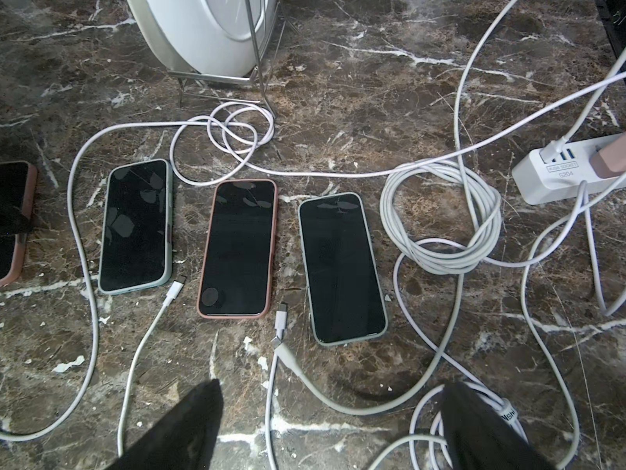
For the fingertips to be even with the pink-cased phone seen at x=215, y=317, the arm must advance 141 millimeters.
For the fingertips to be even with the power strip seen at x=549, y=181, the arm must advance 209 millimeters.
You point straight at the power strip seen at x=549, y=181 after moving 228 millimeters right and 16 millimeters up.
The left/right displacement of the pink-cased phone seen at x=215, y=317 relative to the tool tip is 114 millimeters left.
